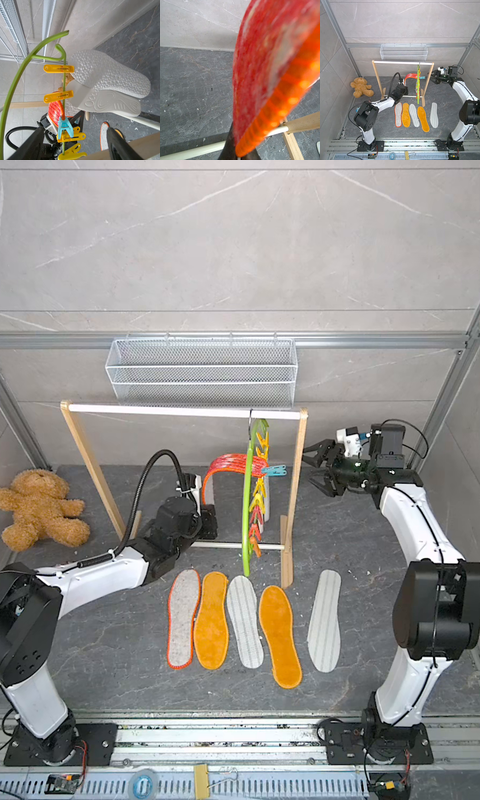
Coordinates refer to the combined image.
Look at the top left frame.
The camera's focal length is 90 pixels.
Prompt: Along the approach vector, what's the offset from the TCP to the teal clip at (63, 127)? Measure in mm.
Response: 50 mm

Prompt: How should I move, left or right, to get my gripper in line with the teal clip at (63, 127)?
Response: left

